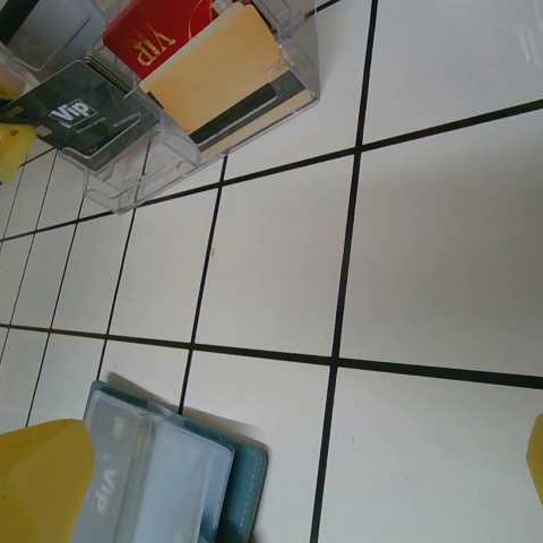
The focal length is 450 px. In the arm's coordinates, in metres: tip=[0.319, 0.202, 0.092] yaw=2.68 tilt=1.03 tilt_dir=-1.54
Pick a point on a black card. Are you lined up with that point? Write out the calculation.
Black card: at (79, 112)
Where the gripper would land if lowered vertically: (458, 446)
Gap right in the picture: about -0.185 m
Gap up in the picture: about 0.204 m
Picture right, in the arm's axes = (cos(yaw), sin(yaw)) = (cos(2.68), sin(2.68)) = (-0.895, 0.445)
Picture up, in the arm's axes = (-sin(yaw), cos(yaw)) = (-0.445, -0.895)
Move = gap right * picture right + gap up * picture up = -0.185 * (-0.895, 0.445) + 0.204 * (-0.445, -0.895) = (0.075, -0.265) m
Target = tip + move = (0.319, 0.202) + (0.075, -0.265) = (0.394, -0.063) m
Distance to move = sqrt(0.075^2 + (-0.265)^2) = 0.275 m
Lined up (within 0.02 m)? 0.275 >= 0.02, so no
